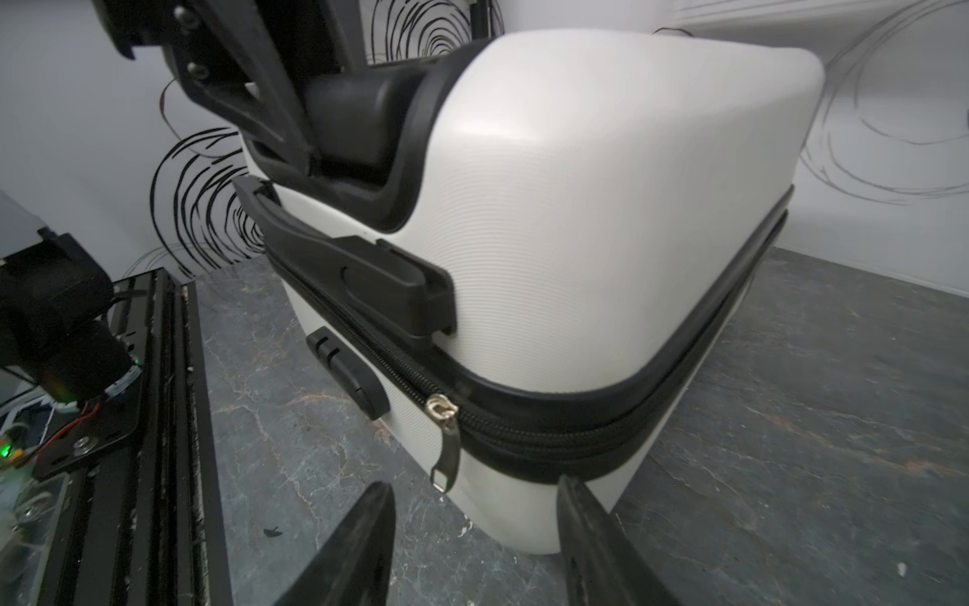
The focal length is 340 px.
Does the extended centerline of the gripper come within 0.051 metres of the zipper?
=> Yes
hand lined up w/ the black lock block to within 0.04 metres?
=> No
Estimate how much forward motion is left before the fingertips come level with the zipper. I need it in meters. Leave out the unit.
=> 0.022
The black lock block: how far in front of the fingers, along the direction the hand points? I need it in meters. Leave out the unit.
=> 0.090
